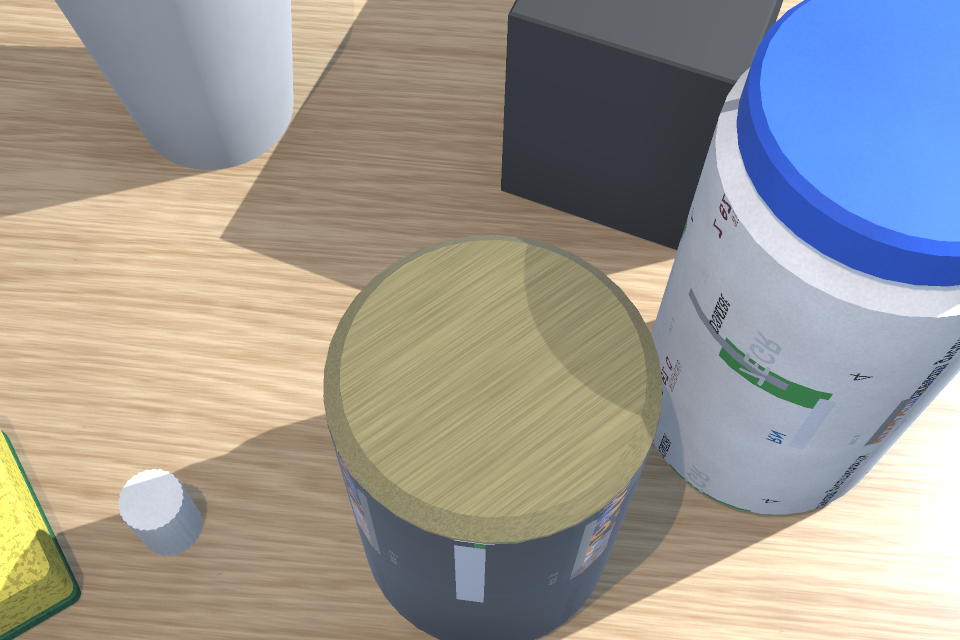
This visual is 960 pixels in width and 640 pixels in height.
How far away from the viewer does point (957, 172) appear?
212 mm

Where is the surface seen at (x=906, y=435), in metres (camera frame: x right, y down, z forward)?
(0.135, 0.037, 0.347)

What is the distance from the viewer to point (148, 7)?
1.010 feet

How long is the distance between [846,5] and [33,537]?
24.6 centimetres

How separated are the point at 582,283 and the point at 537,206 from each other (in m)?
0.146

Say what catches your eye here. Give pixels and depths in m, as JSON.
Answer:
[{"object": "cap", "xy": [160, 512], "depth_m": 0.307}]

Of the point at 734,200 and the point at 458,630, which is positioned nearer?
the point at 734,200

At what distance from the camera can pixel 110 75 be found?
352 mm

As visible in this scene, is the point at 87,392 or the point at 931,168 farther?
the point at 87,392

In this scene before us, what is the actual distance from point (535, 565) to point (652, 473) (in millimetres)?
109

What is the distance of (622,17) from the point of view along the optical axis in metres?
0.312

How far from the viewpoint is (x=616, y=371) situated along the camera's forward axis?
23.5cm

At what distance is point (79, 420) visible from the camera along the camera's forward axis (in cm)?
34.8

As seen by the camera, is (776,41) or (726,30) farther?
(726,30)

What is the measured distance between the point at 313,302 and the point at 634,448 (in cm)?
16.9

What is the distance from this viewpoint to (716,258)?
0.248 meters

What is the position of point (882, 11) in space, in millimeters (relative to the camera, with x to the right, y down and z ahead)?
(85, -65, 232)

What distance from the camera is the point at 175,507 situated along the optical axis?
30.8cm
